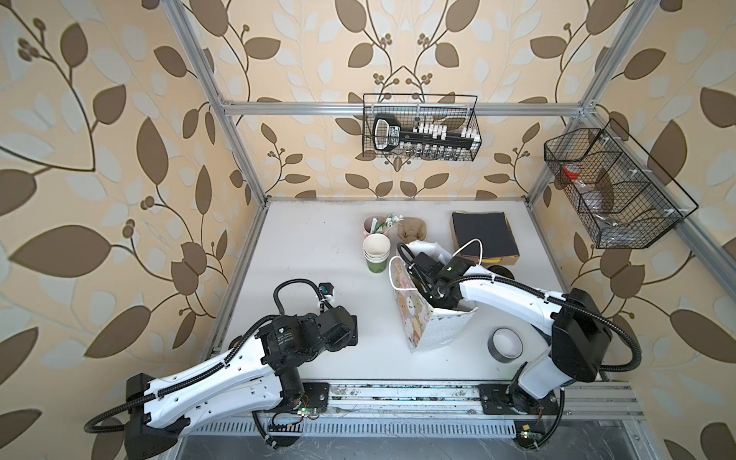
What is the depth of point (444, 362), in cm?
82.4
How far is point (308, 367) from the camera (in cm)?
83.5
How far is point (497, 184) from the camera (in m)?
1.195
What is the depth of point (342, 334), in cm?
55.0
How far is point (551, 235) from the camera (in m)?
1.155
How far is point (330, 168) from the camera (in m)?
1.136
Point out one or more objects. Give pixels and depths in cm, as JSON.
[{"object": "aluminium base rail", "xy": [468, 395], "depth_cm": 76.9}, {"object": "pink cup of sachets", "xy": [372, 224], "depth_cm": 90.0}, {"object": "stack of paper cups", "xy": [376, 248], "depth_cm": 96.7}, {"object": "grey tape roll", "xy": [492, 351], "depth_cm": 80.8}, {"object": "plastic bottle red cap", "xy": [588, 190], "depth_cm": 70.3}]
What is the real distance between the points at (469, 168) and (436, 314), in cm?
69.8
